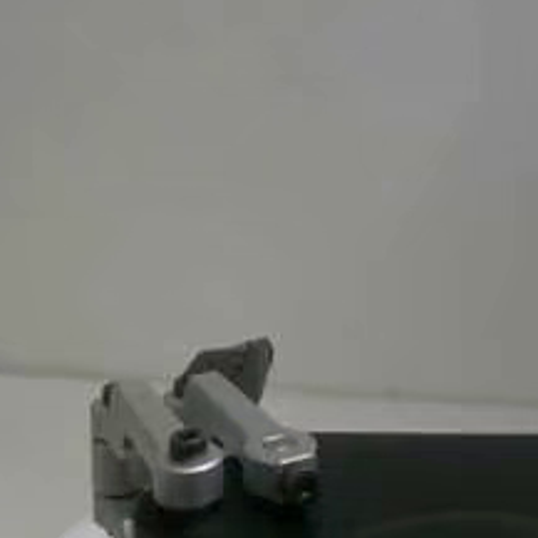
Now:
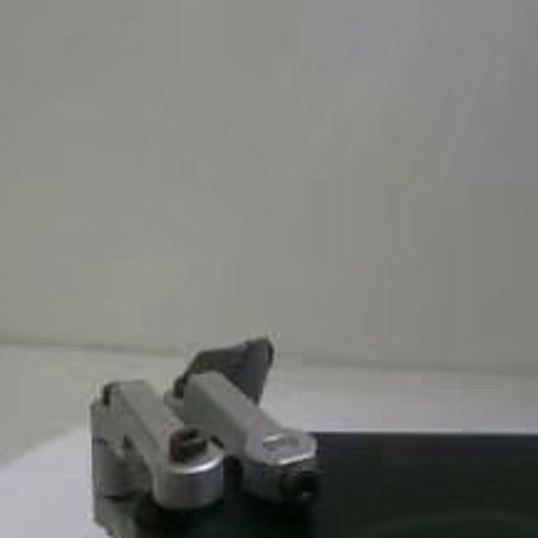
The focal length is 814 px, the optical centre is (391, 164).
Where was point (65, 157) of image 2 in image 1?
[137, 188]
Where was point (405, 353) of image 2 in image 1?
[487, 383]
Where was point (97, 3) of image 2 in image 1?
[164, 33]
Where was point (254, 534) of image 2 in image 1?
on the gripper
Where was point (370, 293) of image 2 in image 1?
[449, 322]
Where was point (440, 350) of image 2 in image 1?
[524, 380]
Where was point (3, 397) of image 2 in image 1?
[79, 439]
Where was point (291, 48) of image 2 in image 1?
[360, 70]
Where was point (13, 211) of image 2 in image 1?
[89, 244]
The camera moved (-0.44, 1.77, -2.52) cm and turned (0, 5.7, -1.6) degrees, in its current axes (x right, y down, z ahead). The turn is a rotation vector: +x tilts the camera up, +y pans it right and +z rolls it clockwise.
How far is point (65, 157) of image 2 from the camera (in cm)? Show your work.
Same point in image 1: (137, 188)
Lens distortion: small
With the camera's turn undone = (137, 188) rotated by (0, -5.7, 1.6) degrees = (44, 180)
Parallax in y = 180 − 157 = 23 px
Pixels from centre = 180 − 164 = 16 px
Depth = (focal length × move down − pixels from centre × move ahead) / parallax = (814 × 1.77 − 16 × (-2.52)) / 23 = (1440.78 − (-40.32)) / 23 = 1481.1 / 23 = 64.4 cm
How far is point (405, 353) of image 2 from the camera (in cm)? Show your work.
Same point in image 1: (487, 383)
Lens distortion: small
With the camera's turn undone = (487, 383) rotated by (0, -5.7, 1.6) degrees = (399, 383)
Parallax in y = 383 − 353 = 30 px
Pixels from centre = 383 − 164 = 219 px
Depth = (focal length × move down − pixels from centre × move ahead) / parallax = (814 × 1.77 − 219 × (-2.52)) / 30 = (1440.78 − (-551.88)) / 30 = 1992.66 / 30 = 66.4 cm
